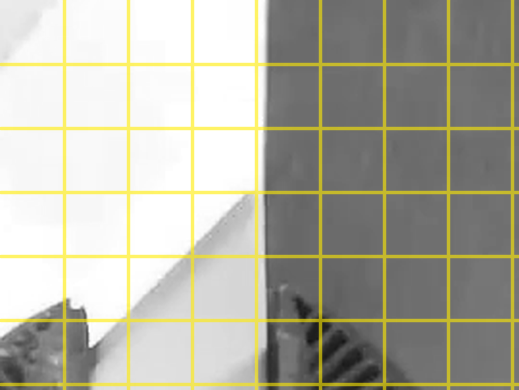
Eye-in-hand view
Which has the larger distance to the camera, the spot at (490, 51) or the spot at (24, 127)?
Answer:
the spot at (490, 51)
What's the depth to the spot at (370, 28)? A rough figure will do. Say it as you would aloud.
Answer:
eighteen centimetres
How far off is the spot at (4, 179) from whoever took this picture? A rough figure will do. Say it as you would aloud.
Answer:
sixteen centimetres
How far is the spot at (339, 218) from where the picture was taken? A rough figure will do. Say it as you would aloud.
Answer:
nineteen centimetres
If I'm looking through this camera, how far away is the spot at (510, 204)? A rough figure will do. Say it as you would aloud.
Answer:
twenty-one centimetres
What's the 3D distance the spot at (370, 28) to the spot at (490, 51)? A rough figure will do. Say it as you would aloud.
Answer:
three centimetres
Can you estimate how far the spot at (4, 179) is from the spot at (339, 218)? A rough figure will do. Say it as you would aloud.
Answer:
seven centimetres
